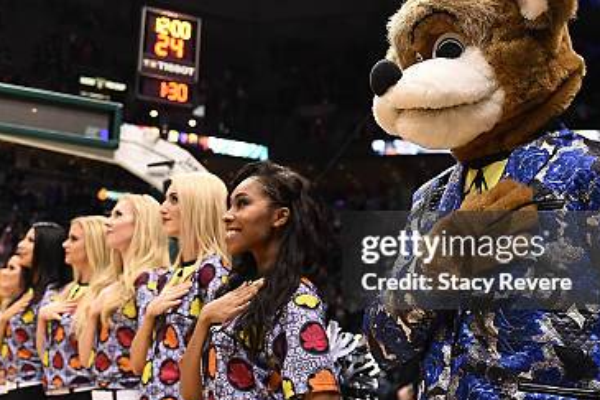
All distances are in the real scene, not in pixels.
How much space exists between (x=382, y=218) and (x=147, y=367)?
165 centimetres

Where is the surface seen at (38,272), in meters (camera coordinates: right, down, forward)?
(-1.60, 0.44, 5.42)

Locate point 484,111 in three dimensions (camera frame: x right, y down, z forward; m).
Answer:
(0.36, -0.17, 1.75)

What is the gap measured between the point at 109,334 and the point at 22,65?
1904 cm

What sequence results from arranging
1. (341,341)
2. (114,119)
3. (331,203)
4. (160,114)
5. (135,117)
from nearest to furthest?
1. (341,341)
2. (114,119)
3. (160,114)
4. (135,117)
5. (331,203)

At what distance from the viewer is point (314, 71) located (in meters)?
24.0

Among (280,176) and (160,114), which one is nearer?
(280,176)

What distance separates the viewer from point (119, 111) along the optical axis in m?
5.47

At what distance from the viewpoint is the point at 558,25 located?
178cm

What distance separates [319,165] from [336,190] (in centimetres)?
153

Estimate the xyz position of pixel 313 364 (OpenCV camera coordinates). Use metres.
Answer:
(0.03, 0.44, 2.42)

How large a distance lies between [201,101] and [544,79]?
68.1 feet

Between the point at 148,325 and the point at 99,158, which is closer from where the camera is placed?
the point at 148,325

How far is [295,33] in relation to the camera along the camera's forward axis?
24.0 m

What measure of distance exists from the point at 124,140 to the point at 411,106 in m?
4.05

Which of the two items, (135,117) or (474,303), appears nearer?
(474,303)

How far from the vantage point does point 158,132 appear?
18.6 ft

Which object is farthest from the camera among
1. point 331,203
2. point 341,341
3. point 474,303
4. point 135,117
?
point 331,203

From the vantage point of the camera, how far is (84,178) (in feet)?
71.7

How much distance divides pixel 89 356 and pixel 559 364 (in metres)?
2.70

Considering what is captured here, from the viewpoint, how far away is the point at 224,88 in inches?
926

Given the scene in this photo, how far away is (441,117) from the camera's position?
178 cm

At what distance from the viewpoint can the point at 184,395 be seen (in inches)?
106
